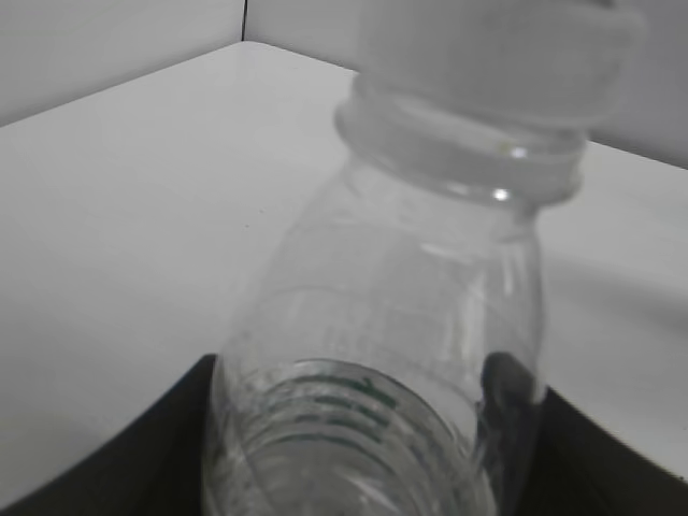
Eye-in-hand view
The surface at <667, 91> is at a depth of 44.6 cm.
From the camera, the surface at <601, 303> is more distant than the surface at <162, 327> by 6.0 cm.
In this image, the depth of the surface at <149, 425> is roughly 8.9 cm.
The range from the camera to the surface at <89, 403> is 18.0 cm.
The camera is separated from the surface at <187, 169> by 31.0 cm.
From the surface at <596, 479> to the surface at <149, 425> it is 6.9 cm.
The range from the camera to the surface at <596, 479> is 7.3 cm.
